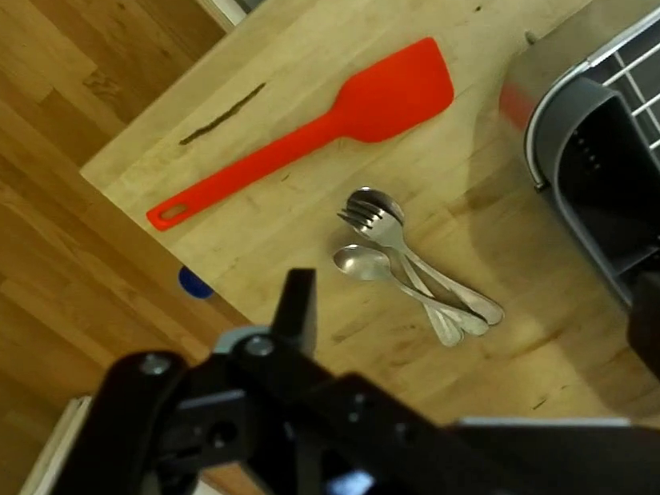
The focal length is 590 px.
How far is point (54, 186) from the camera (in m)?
1.44
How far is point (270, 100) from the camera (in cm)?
43.2
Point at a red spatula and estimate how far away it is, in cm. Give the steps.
Position in the image: (397, 93)
Edges: (150, 222), (445, 68)
Size in pixels = sqrt((445 - 150)^2 + (222 - 68)^2) = 333 px
Real size: about 25.8 cm
Depth = focal length * real size / size in pixels = 590 * 25.8 / 333 = 45.7 cm
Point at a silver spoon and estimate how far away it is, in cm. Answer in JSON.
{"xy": [468, 321], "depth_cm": 53.2}
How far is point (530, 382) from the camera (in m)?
0.58
